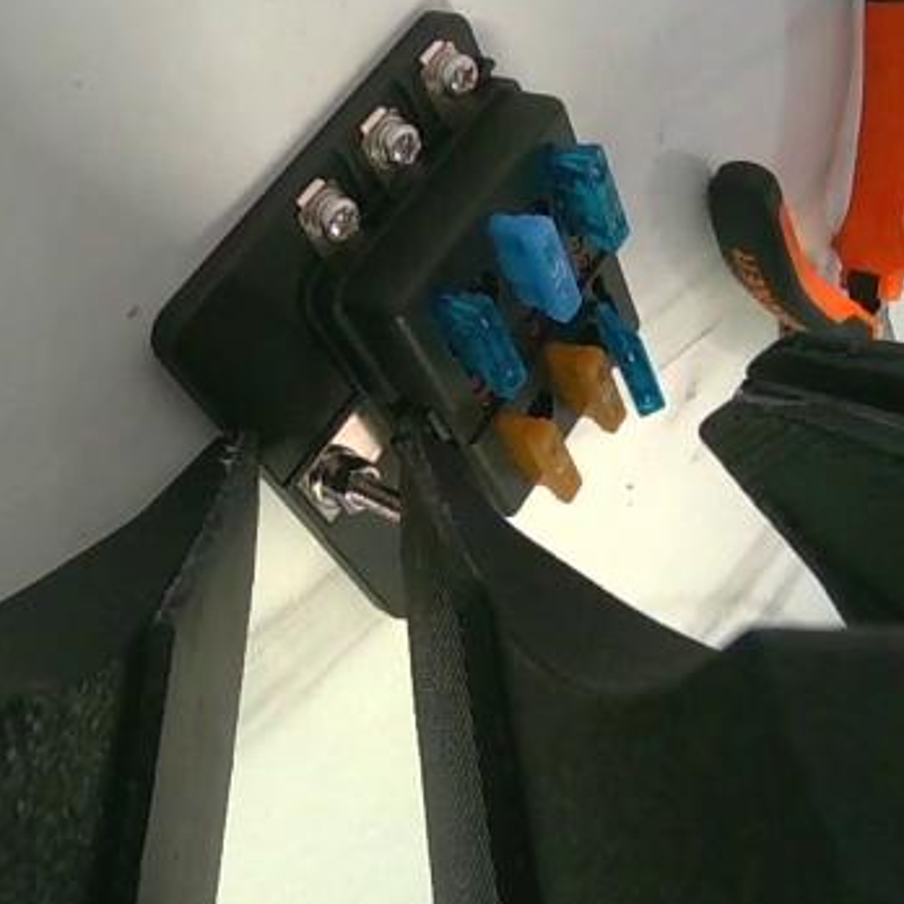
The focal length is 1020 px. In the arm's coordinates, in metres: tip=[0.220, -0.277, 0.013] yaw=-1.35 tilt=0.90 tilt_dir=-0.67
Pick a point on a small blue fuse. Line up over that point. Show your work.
Small blue fuse: at (624, 344)
Where the gripper would land: (279, 443)
Gap right in the image: about 0.057 m
Gap up in the image: about 0.007 m
Image right, in the arm's axes = (cos(yaw), sin(yaw)) = (cos(-1.35), sin(-1.35)) = (0.219, -0.976)
Image up, in the arm's axes = (-sin(yaw), cos(yaw)) = (0.976, 0.219)
Move = gap right * image right + gap up * image up = 0.057 * (0.219, -0.976) + 0.007 * (0.976, 0.219) = (0.019, -0.054) m
Target = tip + move = (0.220, -0.277) + (0.019, -0.054) = (0.239, -0.331) m
Distance to move = sqrt(0.019^2 + (-0.054)^2) = 0.057 m
Lined up already (within 0.02 m)? 0.057 >= 0.02, so no
